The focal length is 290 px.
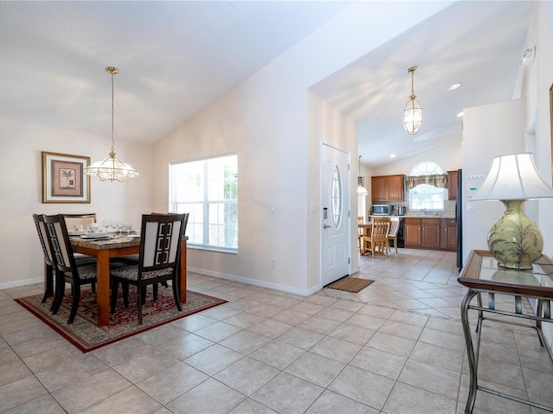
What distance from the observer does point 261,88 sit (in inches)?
162

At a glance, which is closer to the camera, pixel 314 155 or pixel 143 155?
pixel 314 155

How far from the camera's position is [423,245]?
7665 millimetres

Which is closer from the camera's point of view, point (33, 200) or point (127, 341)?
point (127, 341)

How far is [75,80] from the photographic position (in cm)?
365

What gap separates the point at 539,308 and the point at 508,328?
0.84 m

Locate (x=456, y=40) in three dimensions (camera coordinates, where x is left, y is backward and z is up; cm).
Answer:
(-199, -313, 185)

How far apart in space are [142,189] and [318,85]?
4.04 m

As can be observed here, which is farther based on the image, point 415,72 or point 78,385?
point 415,72

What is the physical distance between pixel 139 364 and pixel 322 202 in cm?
277

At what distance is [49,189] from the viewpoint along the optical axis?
459cm

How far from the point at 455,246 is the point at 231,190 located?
238 inches

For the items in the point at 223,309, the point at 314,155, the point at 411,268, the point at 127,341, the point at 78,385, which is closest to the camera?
the point at 78,385

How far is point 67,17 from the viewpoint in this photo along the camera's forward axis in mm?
2737

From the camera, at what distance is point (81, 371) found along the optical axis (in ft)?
6.82

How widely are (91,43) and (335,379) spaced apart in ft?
12.8

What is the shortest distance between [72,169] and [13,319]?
2.62 metres

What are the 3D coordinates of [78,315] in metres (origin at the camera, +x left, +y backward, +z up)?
(2.10, -3.09, -1.15)

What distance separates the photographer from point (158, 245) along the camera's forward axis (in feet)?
9.82

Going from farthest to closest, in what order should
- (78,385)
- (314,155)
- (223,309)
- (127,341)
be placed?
1. (314,155)
2. (223,309)
3. (127,341)
4. (78,385)

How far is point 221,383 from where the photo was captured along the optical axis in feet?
6.29

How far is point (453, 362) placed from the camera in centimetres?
210

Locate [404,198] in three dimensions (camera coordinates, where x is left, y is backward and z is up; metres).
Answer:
(-3.87, -8.58, 0.25)
